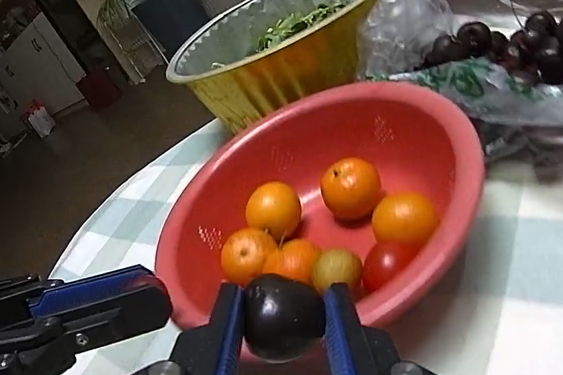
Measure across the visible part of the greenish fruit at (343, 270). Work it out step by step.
Real size ≈ 2.5 cm
Edge pixels: (312, 270), (361, 270)
Size in pixels = 361 − 312 = 49 px
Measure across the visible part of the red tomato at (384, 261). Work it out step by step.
Real size ≈ 2.8 cm
Edge pixels: (363, 286), (400, 244)
Size in pixels = √((400 − 363)² + (286 − 244)²) = 56 px
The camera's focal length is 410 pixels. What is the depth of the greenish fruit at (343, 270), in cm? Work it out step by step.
Depth = focal length × real size ÷ size in pixels = 410 × 2.5 ÷ 49 = 20.9 cm
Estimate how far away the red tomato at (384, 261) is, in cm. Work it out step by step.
Depth = focal length × real size ÷ size in pixels = 410 × 2.8 ÷ 56 = 20.5 cm
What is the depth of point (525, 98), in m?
0.182
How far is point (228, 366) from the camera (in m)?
0.087
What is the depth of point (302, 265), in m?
0.223
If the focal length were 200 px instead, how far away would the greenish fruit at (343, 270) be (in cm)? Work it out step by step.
Depth = focal length × real size ÷ size in pixels = 200 × 2.5 ÷ 49 = 10.2 cm
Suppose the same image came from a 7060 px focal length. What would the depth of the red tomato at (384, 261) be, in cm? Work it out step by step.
Depth = focal length × real size ÷ size in pixels = 7060 × 2.8 ÷ 56 = 353.0 cm
